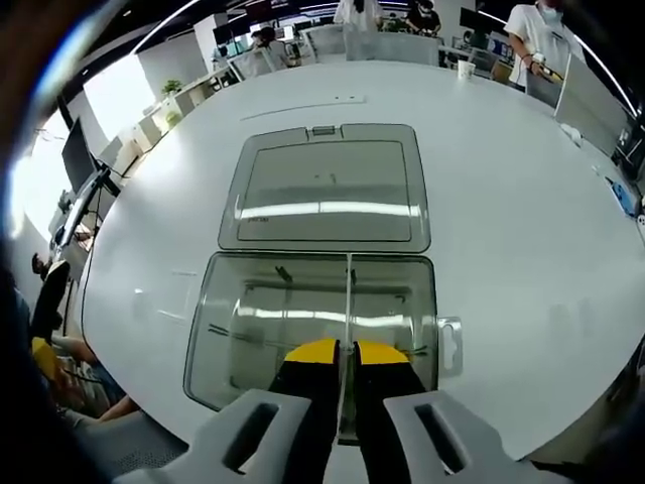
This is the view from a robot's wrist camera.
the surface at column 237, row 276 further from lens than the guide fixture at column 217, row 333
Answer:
Yes
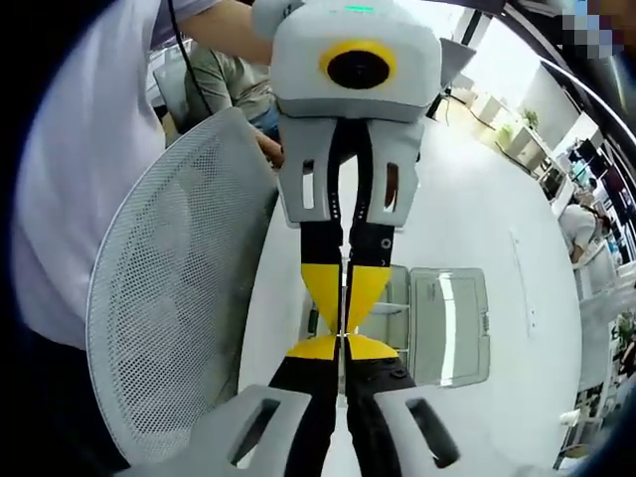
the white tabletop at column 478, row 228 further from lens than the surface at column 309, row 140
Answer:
Yes
